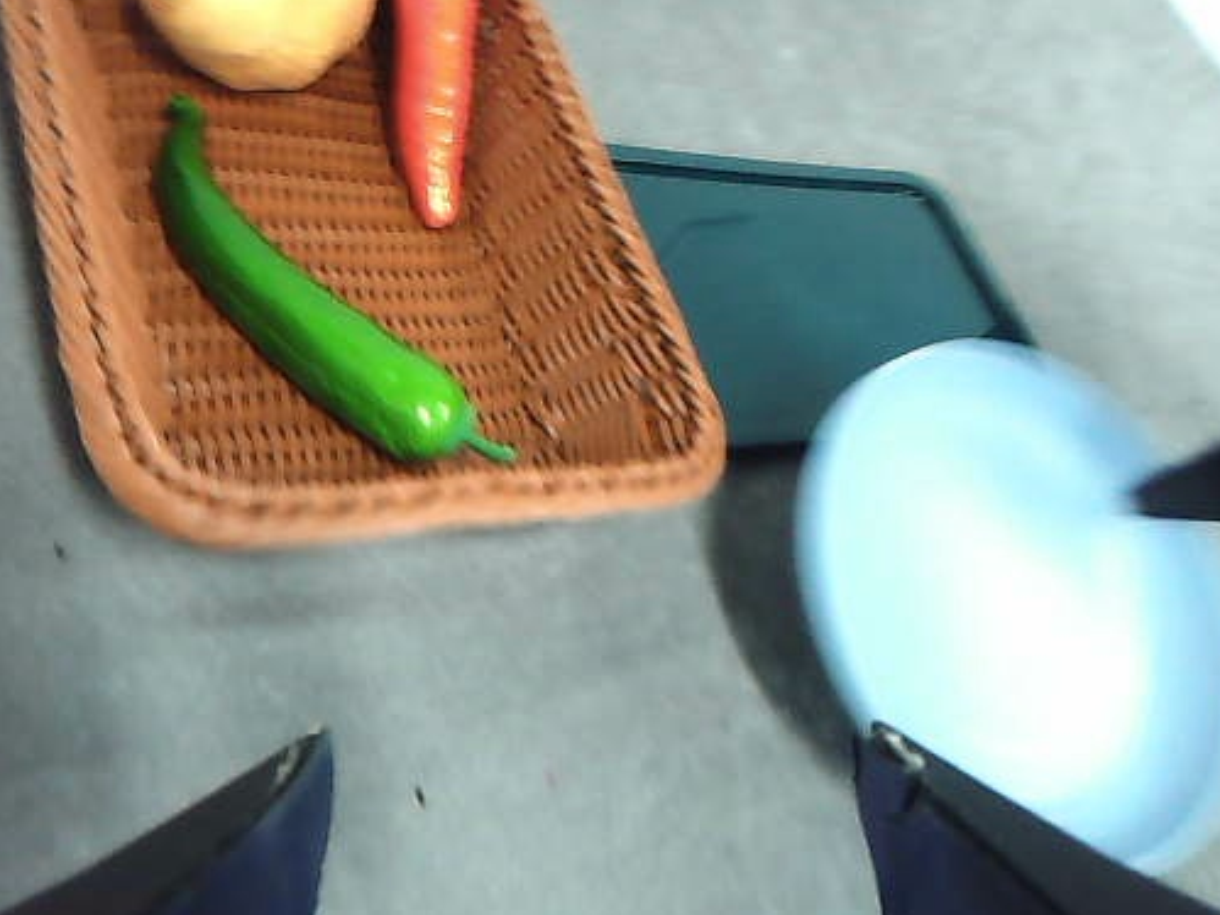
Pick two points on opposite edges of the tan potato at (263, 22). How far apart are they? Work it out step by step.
Physical span ≈ 7.7 cm
Opposite edges: (150, 22), (370, 22)
Apparent span = 370 - 150 = 220 px
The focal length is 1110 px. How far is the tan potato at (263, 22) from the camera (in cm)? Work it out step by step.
Distance from the camera = focal length * physical span / apparent span = 1110 * 7.7 / 220 = 38.9 cm
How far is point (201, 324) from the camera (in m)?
0.358
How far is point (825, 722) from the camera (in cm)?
40.9
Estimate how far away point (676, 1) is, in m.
0.606
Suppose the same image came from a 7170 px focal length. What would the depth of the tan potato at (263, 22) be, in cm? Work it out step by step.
Distance from the camera = focal length * physical span / apparent span = 7170 * 7.7 / 220 = 250.9 cm
